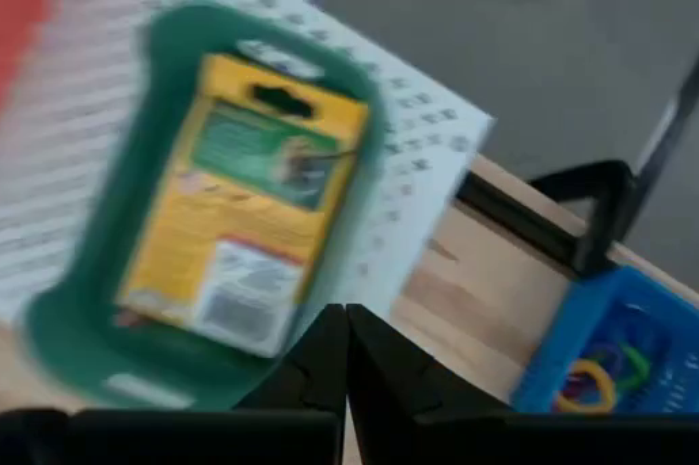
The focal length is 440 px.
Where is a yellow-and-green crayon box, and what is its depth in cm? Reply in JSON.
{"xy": [238, 204], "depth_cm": 21.7}
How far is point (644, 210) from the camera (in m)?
1.281
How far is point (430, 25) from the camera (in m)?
1.198
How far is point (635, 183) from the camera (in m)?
0.350
